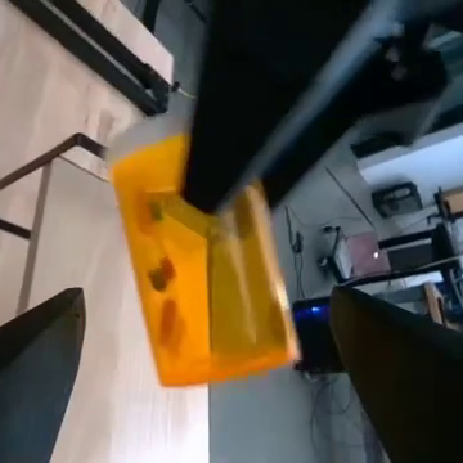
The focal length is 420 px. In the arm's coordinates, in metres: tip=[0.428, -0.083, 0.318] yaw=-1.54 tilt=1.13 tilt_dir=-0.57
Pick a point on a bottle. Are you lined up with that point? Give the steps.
Bottle: at (205, 277)
Going straight down, the gripper lands at: (177, 310)
Gap right in the picture ≈ 0.002 m
Gap up in the picture ≈ 0.009 m
Picture right, in the arm's axes = (cos(yaw), sin(yaw)) = (cos(-1.54), sin(-1.54)) = (0.031, -1.000)
Picture up, in the arm's axes = (-sin(yaw), cos(yaw)) = (1.000, 0.031)
Move = gap right · picture right + gap up · picture up = 0.002 · (0.031, -1.000) + 0.009 · (1.000, 0.031) = (0.009, -0.002) m
Goal = tip + move = (0.428, -0.083) + (0.009, -0.002) = (0.437, -0.085) m
Distance to move = √(0.009² + (-0.002)²) = 0.009 m
Lined up (within 0.02 m)? 0.009 < 0.02, so yes
